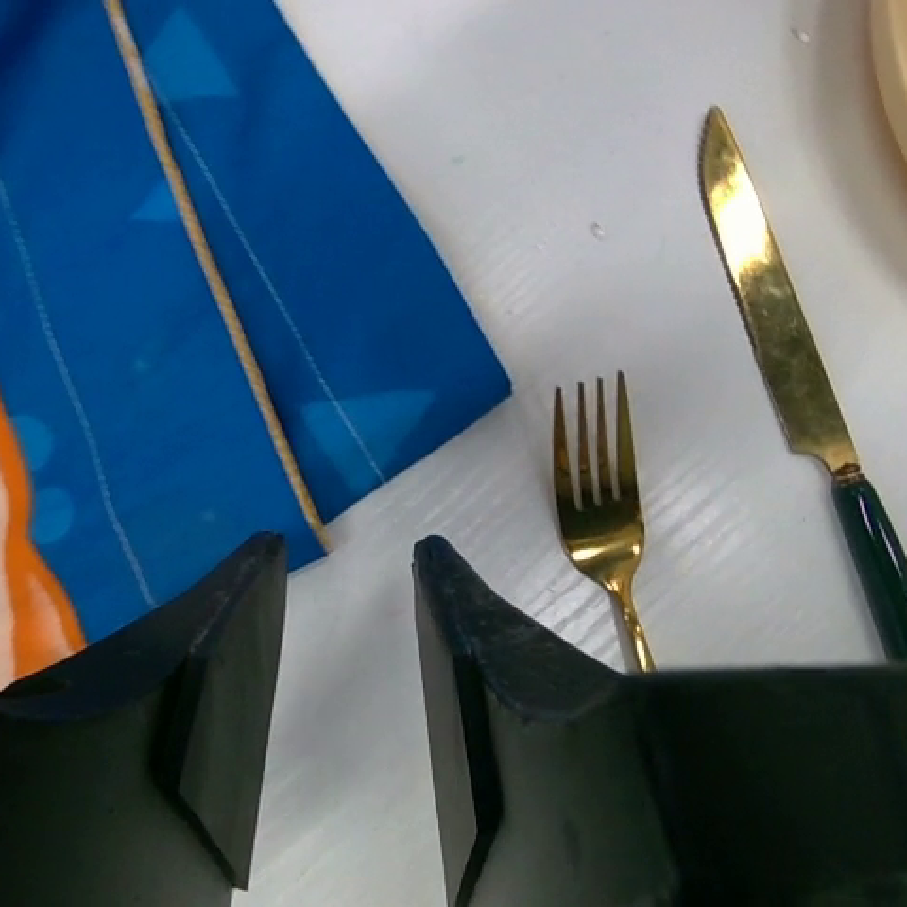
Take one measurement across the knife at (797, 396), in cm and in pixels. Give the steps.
Actual size ≈ 1.7 cm
Edges: (775, 406), (829, 384)
Apparent size = √((829 − 775)² + (406 − 384)²) = 58 px
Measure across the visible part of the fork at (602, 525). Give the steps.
Actual size ≈ 2.2 cm
Edges: (562, 531), (640, 521)
Apparent size = √((640 − 562)² + (531 − 521)²) = 79 px
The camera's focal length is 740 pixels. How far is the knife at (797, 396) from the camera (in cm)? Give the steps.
Depth = focal length × actual size / apparent size = 740 × 1.7 / 58 = 21.7 cm
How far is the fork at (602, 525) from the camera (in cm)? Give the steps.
Depth = focal length × actual size / apparent size = 740 × 2.2 / 79 = 20.6 cm
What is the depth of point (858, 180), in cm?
21.8
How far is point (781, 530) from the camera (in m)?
0.206
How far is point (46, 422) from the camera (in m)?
0.194
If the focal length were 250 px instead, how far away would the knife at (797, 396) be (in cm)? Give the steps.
Depth = focal length × actual size / apparent size = 250 × 1.7 / 58 = 7.3 cm
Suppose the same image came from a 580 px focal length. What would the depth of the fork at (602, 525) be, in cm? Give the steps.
Depth = focal length × actual size / apparent size = 580 × 2.2 / 79 = 16.2 cm
